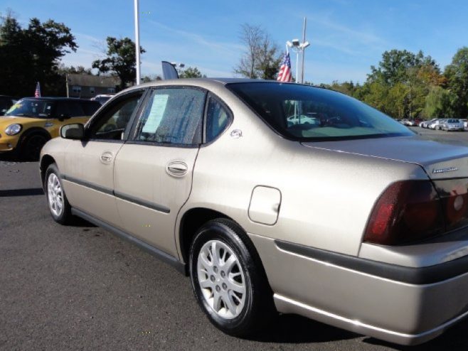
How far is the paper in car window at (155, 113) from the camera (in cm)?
303.1
